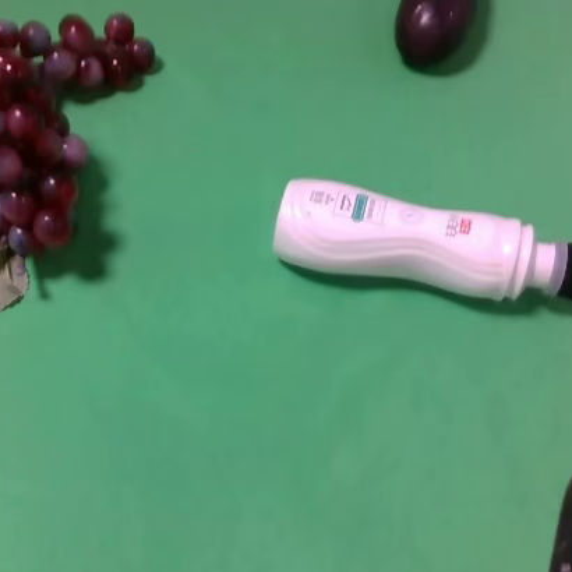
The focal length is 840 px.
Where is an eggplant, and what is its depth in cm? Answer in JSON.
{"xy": [434, 25], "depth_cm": 42.5}
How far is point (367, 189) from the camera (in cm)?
41.1
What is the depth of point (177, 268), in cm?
38.9
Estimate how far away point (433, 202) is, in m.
0.408
